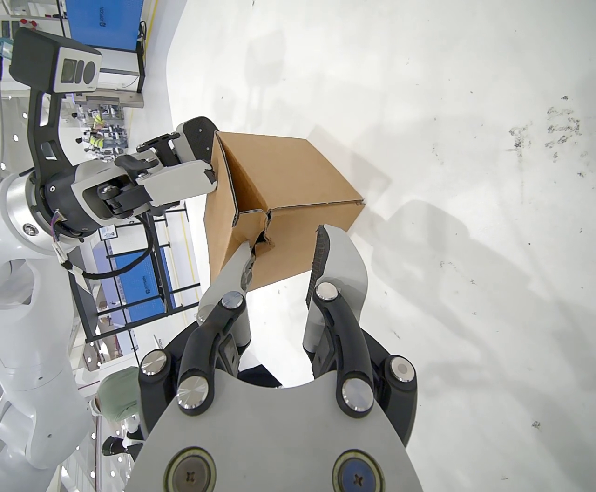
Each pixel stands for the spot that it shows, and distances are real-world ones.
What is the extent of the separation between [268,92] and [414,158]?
162 millimetres

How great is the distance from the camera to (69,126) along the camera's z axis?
3638mm

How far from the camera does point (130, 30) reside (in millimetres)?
2866

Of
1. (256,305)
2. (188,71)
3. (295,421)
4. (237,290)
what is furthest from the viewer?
(188,71)

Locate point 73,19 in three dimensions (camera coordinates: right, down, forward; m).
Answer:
(-2.673, -2.784, 2.436)

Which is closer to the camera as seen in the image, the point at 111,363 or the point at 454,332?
the point at 454,332

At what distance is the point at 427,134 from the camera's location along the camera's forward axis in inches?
4.56

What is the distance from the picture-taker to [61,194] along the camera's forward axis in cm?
17.3

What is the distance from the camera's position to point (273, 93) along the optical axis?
21.1 centimetres

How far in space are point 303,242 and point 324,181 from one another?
42mm

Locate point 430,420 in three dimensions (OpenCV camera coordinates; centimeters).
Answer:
(10.1, 12.5, 14.4)

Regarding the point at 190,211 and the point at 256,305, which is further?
the point at 190,211

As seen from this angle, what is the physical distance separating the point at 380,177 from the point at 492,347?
114 mm

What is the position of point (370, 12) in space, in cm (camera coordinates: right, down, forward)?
(5.1, -13.6, 12.3)

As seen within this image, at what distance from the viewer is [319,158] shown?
0.172 meters

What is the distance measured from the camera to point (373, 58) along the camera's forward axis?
5.09 inches

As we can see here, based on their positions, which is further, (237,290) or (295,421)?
(237,290)

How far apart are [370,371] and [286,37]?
0.794ft

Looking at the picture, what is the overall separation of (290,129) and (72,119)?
541.9 cm

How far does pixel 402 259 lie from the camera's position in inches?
5.59

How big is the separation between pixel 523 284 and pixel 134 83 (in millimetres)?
5174

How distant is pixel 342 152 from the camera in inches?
6.40

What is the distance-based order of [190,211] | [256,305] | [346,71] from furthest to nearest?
[190,211]
[256,305]
[346,71]
